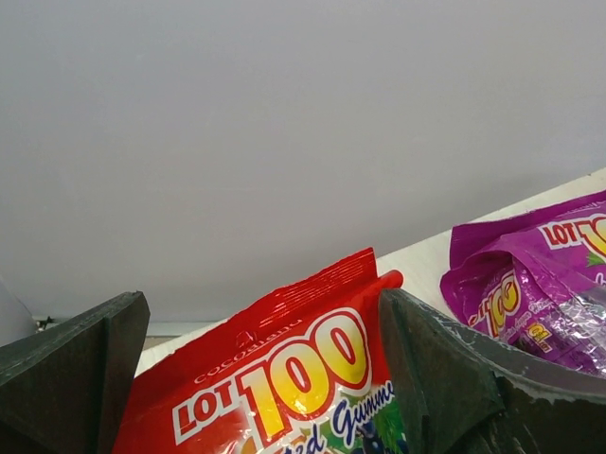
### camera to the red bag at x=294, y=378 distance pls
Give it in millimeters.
130 mm, roughly.

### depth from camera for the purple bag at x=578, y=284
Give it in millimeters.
Depth: 158 mm.

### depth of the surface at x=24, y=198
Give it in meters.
Looks like 0.419 m.

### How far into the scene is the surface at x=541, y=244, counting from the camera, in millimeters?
About 181 mm.

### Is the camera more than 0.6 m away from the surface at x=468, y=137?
no

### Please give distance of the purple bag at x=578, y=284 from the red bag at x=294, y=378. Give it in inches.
I get 4.5 in.

